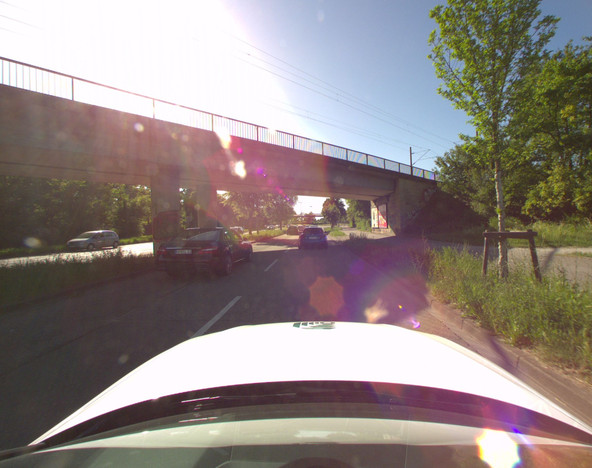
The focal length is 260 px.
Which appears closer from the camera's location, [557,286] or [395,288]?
[557,286]

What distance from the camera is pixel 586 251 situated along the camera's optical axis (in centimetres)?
777

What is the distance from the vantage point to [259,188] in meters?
21.1

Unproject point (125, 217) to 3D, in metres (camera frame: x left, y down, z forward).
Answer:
(25.63, -2.54, 40.55)

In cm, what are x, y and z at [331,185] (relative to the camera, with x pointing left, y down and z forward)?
(-295, -384, 2061)

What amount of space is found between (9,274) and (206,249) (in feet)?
13.8

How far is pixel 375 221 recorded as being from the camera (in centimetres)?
3385

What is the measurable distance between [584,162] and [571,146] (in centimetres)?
274

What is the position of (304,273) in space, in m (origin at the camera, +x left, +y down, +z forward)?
(-0.28, 1.22, 8.09)

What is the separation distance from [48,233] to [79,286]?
29.3 metres

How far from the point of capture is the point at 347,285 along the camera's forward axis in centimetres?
645

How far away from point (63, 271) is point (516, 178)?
2125 centimetres

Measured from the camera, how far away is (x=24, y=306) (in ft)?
17.1

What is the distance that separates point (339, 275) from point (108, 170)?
13.1 m

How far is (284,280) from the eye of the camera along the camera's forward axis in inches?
281

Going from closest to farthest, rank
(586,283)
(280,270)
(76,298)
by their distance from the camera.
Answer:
1. (586,283)
2. (76,298)
3. (280,270)

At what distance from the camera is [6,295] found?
17.5ft

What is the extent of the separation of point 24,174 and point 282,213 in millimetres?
41008

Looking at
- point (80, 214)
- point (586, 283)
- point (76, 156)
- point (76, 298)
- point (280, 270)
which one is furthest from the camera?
point (80, 214)

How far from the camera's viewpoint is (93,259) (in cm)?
907

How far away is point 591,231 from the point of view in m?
10.7

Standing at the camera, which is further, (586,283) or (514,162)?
(514,162)

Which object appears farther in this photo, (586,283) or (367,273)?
(367,273)
